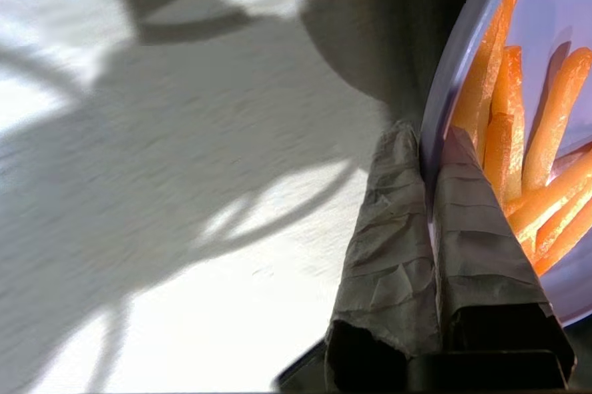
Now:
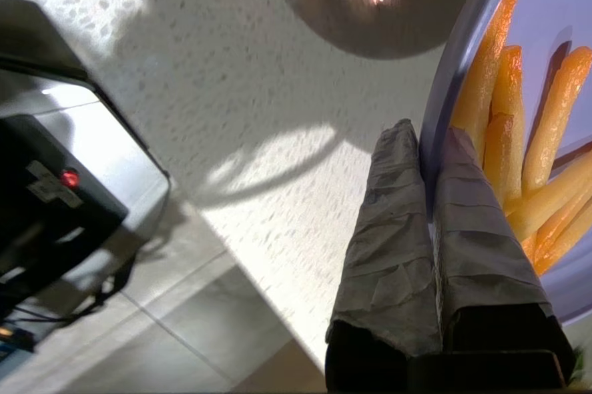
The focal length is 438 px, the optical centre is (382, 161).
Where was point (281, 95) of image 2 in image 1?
[90, 295]
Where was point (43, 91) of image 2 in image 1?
out of view
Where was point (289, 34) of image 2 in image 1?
[91, 228]
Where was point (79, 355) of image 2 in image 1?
out of view
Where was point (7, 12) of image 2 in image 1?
out of view
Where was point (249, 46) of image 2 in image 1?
[23, 255]
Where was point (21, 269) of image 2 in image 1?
out of view
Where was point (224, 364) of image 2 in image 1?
out of view
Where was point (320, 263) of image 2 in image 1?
out of view
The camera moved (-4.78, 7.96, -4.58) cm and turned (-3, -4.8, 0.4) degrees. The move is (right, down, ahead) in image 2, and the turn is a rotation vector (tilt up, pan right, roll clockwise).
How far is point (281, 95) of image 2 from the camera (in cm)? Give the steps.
Same point in image 1: (90, 295)
Lens distortion: small
With the camera's turn undone = (90, 295) rotated by (3, 4.8, -0.4) degrees = (145, 266)
Disparity in y = 266 - 95 = 171 px
Pixels from centre = 266 - 161 = 105 px
Depth = (focal length * move down - pixels from centre * move ahead) / disparity = (438 * 7.96 - 105 * (-4.58)) / 171 = (3486.48 - (-480.9)) / 171 = 3967.38 / 171 = 23.2 cm
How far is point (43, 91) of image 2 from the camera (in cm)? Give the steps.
Same point in image 1: out of view, so can't triangulate
Estimated depth ~ 65.7 cm
